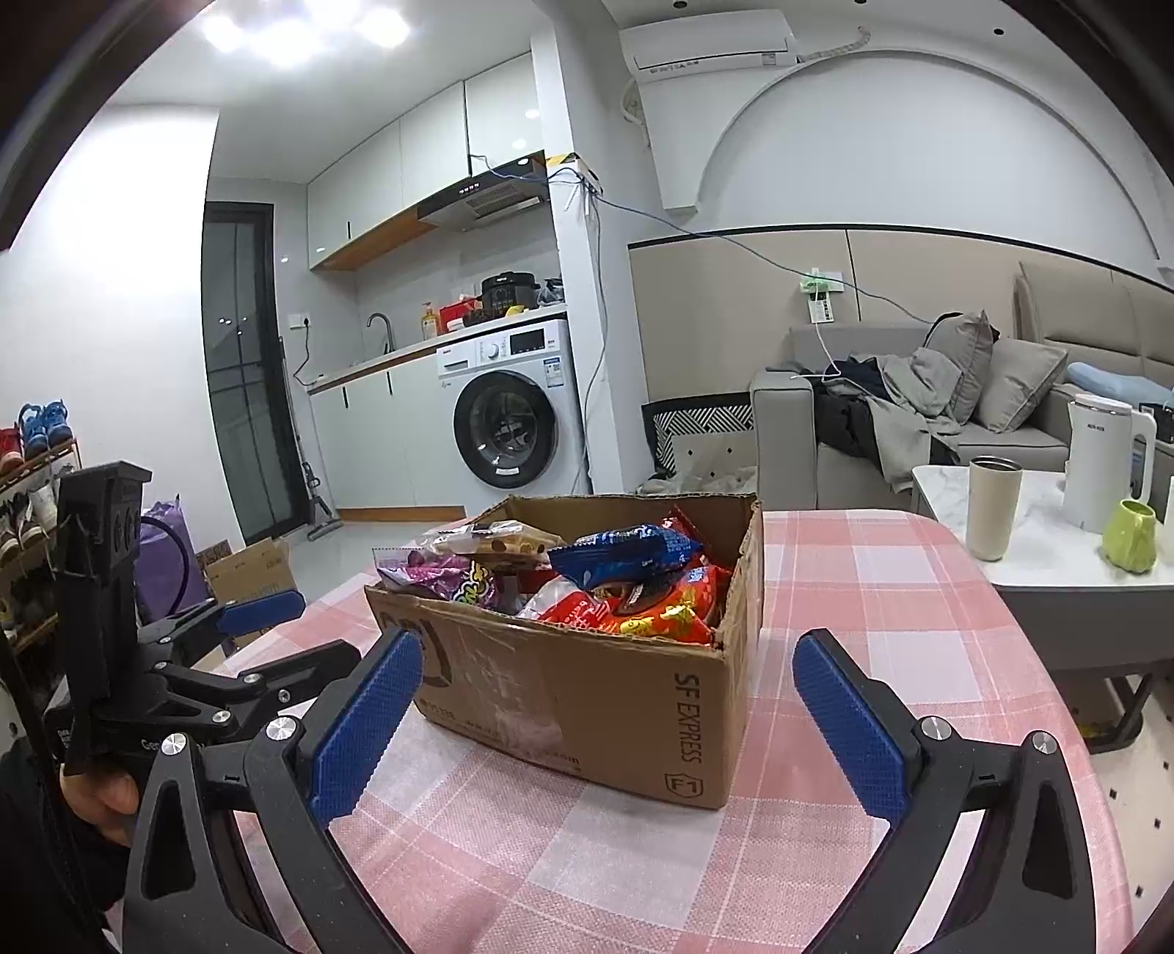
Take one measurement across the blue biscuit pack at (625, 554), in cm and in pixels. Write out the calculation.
True span ≈ 2.8 cm
Edge pixels: (621, 530), (631, 583)
Span in pixels = √((631 − 621)² + (583 − 530)²) = 54 px
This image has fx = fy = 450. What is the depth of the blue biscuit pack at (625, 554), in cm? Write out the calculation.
Distance from the camera = focal length × true span ÷ span in pixels = 450 × 2.8 ÷ 54 = 23.3 cm
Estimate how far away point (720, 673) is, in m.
0.152
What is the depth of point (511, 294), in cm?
195.7
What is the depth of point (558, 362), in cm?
179.1
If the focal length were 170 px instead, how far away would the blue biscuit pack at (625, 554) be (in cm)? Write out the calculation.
Distance from the camera = focal length × true span ÷ span in pixels = 170 × 2.8 ÷ 54 = 8.8 cm
